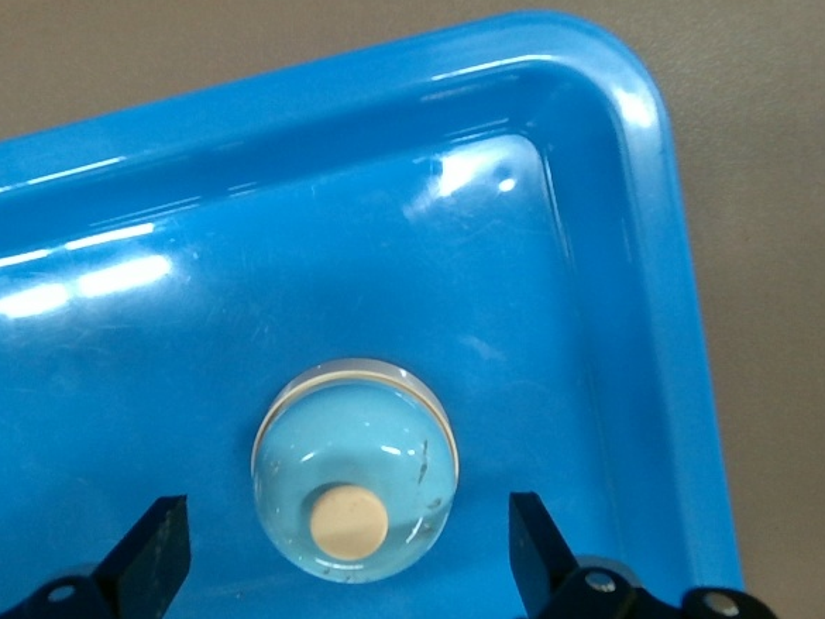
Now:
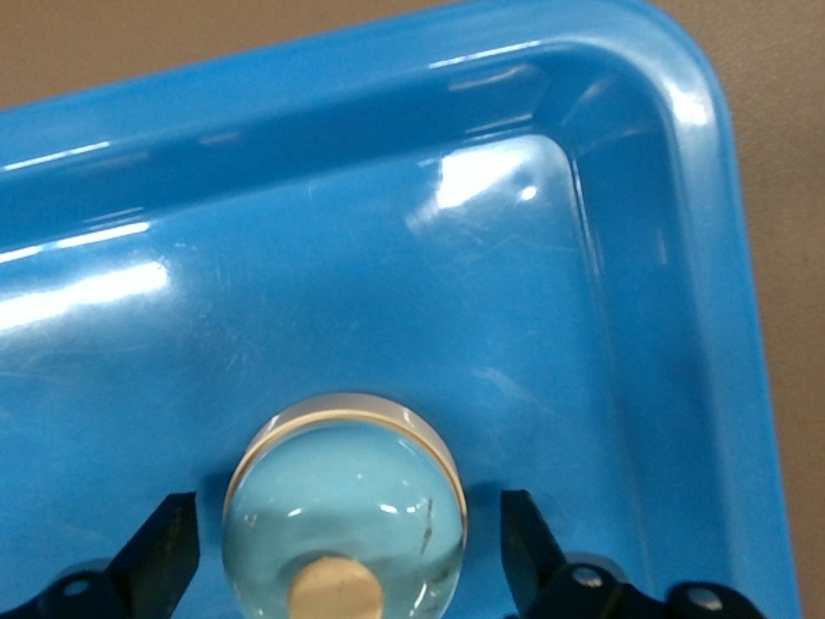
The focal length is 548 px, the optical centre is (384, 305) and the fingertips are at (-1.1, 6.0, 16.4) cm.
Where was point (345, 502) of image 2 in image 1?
[354, 445]
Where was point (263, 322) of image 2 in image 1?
[282, 298]
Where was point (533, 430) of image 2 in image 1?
[514, 389]
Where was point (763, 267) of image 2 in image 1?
[711, 245]
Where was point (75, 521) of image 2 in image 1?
[112, 477]
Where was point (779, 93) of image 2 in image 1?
[721, 96]
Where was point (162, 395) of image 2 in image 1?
[197, 362]
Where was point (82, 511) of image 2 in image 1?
[126, 463]
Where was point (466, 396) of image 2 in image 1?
[456, 360]
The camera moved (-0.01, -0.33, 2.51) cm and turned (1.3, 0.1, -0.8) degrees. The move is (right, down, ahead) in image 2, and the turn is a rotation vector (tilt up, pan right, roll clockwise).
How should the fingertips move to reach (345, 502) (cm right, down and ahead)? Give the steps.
In image 1: (354, 445)
Lens distortion: small
With the camera's turn undone = (354, 445) rotated by (-1.3, -0.1, 0.8) degrees = (351, 458)
Disparity in y = 458 − 502 = -44 px
Pixels from centre = 458 − 305 = 153 px
Depth = (focal length × move down − pixels from centre × move ahead) ÷ disparity = (548 × (-0.33) − 153 × 2.51) ÷ (-44) = (-180.84 − 384.03) ÷ (-44) = -564.87 ÷ (-44) = 12.8 cm
Right of the camera = (x − centre x) × depth ÷ focal length = (345 − 384) × 12.8 ÷ 548 = -0.9 cm
Down from the camera = (y − centre y) × depth ÷ focal length = (502 − 305) × 12.8 ÷ 548 = 4.6 cm
Offset = (right, down, depth) − fingertips = (-0.9, 4.6, 12.8) − (-1.1, 6.0, 16.4) = (0.2, -1.4, -3.6) cm
If I closed now, would that point be between the fingertips? maybe
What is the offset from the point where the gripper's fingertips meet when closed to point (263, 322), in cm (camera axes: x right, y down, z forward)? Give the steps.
In image 1: (282, 298)
Lens distortion: small
With the camera's turn undone = (282, 298) rotated by (-1.3, -0.1, 0.8) degrees = (281, 309)
Disparity in x = 281 − 263 = 18 px
Pixels from centre = 281 − 384 = -103 px
Depth = (focal length × move right − pixels from centre × move ahead) ÷ disparity = (548 × (-0.01) − (-103) × 2.51) ÷ 18 = (-5.48 − (-258.53)) ÷ 18 = 253.05 ÷ 18 = 14.1 cm
Right of the camera = (x − centre x) × depth ÷ focal length = (263 − 384) × 14.1 ÷ 548 = -3.1 cm
Down from the camera = (y − centre y) × depth ÷ focal length = (322 − 305) × 14.1 ÷ 548 = 0.4 cm
Offset = (right, down, depth) − fingertips = (-3.1, 0.4, 14.1) − (-1.1, 6.0, 16.4) = (-2.0, -5.6, -2.3) cm
If I closed now, would that point be between the fingertips? no
